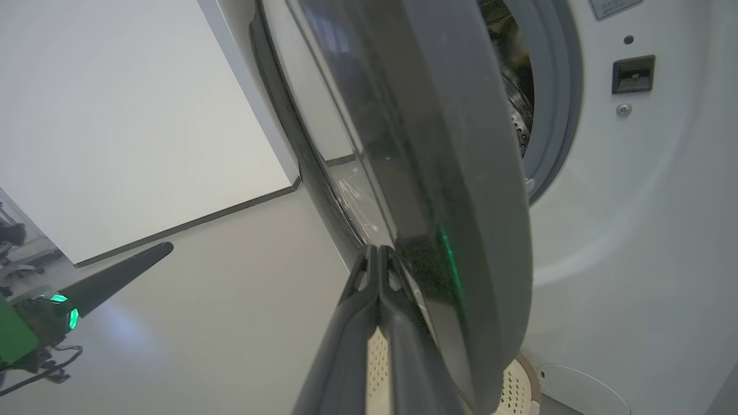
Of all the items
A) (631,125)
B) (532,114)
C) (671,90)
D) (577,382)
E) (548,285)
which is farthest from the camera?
(577,382)

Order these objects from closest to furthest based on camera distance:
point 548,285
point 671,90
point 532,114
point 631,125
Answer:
point 671,90 < point 631,125 < point 532,114 < point 548,285

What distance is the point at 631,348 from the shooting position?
24.4cm

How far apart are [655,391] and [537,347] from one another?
0.358 feet

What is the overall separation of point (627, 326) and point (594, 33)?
0.241 meters

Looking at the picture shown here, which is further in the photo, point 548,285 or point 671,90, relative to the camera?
point 548,285

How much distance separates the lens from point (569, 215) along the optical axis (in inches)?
9.28

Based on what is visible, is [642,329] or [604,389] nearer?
[642,329]

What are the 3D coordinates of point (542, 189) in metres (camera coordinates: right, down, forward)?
(0.153, -0.012, 0.245)

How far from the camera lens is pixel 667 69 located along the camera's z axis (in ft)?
0.485

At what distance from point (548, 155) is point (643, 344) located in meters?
0.191

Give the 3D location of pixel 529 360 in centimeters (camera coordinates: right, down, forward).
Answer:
(20.9, 20.4, 35.7)

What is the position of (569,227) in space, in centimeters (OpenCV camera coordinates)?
(17.3, 2.0, 23.9)

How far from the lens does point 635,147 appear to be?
0.177 meters

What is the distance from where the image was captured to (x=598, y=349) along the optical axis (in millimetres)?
271

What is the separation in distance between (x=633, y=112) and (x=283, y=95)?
36.6 centimetres

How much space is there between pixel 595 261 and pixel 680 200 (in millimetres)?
79

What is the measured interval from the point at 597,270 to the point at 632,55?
0.163m

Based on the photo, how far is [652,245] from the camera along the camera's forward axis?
19.0 centimetres

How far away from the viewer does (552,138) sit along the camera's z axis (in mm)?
213

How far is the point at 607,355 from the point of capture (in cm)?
26.8

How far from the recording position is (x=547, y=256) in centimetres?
26.7

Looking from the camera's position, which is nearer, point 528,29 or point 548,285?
point 528,29
